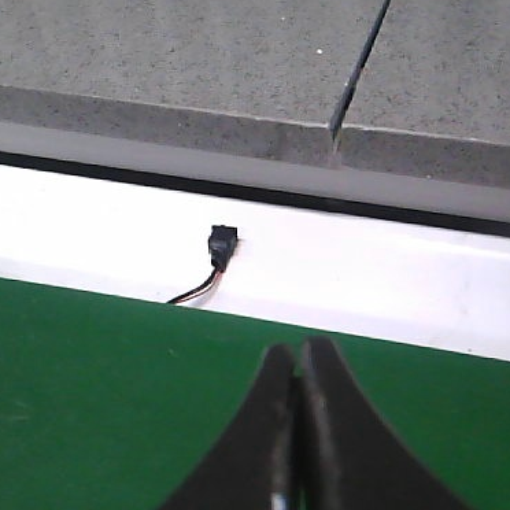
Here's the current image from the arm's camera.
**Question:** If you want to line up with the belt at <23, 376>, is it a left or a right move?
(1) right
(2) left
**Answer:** (2) left

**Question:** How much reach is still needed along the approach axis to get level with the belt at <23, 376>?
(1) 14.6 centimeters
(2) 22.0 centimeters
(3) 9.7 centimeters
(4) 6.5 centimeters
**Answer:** (2) 22.0 centimeters

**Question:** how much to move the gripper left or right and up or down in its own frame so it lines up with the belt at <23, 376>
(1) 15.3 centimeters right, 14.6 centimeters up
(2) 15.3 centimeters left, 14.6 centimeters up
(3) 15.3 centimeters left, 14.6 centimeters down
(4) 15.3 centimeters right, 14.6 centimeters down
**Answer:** (3) 15.3 centimeters left, 14.6 centimeters down

